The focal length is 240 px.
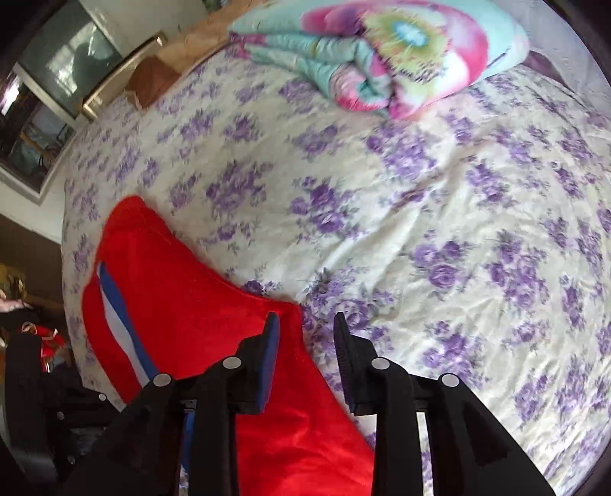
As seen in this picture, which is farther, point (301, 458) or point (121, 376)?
point (121, 376)

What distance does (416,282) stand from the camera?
0.164m

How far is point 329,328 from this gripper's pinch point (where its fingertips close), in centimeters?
4.5

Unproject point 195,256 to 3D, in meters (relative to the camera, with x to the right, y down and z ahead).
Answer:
(-0.103, -0.004, 0.201)

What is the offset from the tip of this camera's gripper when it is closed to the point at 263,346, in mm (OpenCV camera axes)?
(-18, -2, -42)

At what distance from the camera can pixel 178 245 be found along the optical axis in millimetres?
189

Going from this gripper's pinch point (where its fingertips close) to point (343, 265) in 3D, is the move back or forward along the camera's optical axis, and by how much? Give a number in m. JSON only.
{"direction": "forward", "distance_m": 0.049}

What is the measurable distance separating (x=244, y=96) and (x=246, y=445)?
1.317 feet

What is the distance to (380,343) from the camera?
6.18 inches

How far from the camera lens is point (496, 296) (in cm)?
14.4

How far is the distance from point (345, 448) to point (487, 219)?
22.1cm

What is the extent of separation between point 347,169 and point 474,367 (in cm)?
19.3

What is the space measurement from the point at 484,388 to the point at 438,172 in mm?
191

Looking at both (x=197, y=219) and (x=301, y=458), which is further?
(x=197, y=219)

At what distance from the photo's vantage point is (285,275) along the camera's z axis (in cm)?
18.1

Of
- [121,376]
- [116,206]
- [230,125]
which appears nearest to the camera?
[121,376]

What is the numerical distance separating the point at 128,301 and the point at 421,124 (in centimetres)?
33.9

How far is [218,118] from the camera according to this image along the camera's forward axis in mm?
259

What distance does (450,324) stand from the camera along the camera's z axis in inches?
5.84

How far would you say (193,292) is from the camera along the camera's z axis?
0.173 m

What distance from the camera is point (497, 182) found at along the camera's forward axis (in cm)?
16.6

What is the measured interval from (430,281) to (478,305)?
4.7cm

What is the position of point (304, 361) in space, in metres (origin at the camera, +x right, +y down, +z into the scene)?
(-0.001, 0.070, 0.153)

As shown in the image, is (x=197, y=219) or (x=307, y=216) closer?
(x=307, y=216)

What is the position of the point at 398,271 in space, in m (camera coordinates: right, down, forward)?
(0.069, 0.009, 0.169)

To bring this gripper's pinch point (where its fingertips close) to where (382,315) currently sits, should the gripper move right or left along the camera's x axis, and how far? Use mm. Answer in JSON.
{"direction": "right", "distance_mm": 54}

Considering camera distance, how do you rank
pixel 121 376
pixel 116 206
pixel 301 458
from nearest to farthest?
1. pixel 301 458
2. pixel 121 376
3. pixel 116 206
